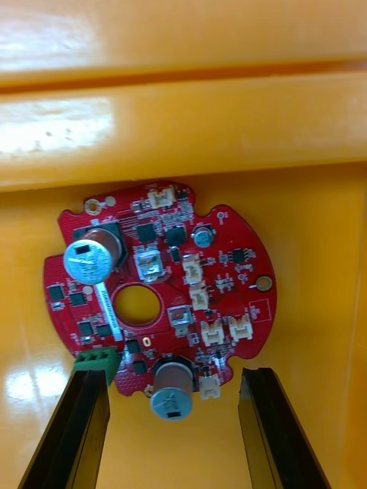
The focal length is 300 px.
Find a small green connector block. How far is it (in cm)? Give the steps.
Pixel: (110, 361)
Opposite edges: (77, 356), (117, 368)
Apparent span = √((117 − 77)² + (368 − 356)²) = 42 px
True span ≈ 1.7 cm
Distance from the camera = focal length × true span / apparent span = 300 × 1.7 / 42 = 12.1 cm
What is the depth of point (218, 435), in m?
0.149
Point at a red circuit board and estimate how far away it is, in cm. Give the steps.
Pixel: (228, 284)
Opposite edges: (47, 300), (273, 272)
Apparent span = √((273 − 47)² + (300 − 272)²) = 228 px
True span ≈ 9.0 cm
Distance from the camera = focal length × true span / apparent span = 300 × 9.0 / 228 = 11.8 cm
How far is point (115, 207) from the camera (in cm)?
11.0
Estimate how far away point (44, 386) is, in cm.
13.3
